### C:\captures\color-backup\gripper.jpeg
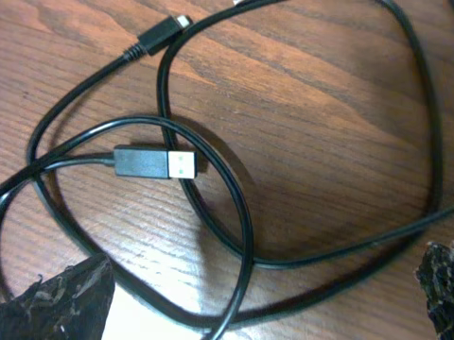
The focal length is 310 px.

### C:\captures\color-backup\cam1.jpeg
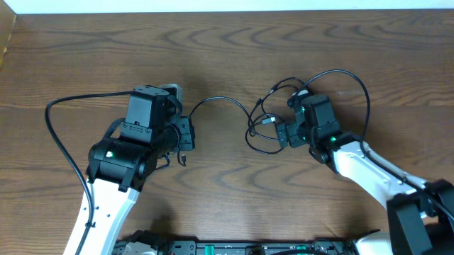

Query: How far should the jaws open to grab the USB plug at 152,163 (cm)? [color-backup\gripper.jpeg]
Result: About 1.3 centimeters
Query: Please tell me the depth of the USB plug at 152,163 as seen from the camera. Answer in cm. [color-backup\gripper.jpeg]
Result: About 13.8 centimeters
